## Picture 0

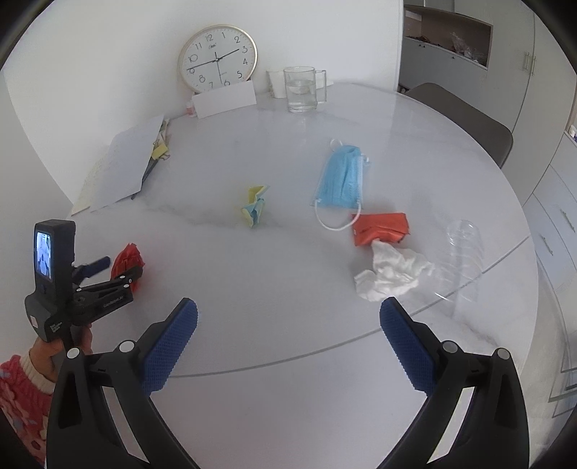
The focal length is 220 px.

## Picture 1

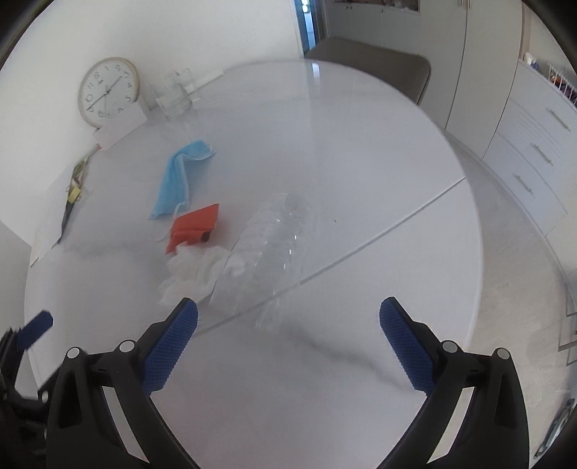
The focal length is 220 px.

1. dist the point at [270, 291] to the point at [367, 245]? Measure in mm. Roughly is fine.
110 mm.
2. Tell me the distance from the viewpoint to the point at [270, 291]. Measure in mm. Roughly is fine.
215 mm.
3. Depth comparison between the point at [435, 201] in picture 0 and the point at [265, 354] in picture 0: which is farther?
The point at [435, 201] in picture 0.
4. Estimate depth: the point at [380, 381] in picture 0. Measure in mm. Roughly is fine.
186 mm.
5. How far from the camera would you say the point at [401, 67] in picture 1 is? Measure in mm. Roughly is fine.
366 mm.
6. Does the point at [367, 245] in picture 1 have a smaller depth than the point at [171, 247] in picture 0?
Yes.
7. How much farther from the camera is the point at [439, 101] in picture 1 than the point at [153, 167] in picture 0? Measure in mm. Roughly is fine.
731 mm.
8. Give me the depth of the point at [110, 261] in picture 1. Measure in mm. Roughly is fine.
273 mm.
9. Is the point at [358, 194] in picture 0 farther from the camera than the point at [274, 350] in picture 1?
Yes.
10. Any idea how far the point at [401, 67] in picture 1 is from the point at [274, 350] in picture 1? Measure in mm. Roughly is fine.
616 mm.
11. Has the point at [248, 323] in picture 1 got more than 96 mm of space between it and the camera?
Yes.
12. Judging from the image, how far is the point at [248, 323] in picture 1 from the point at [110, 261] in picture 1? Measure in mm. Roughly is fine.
261 mm.
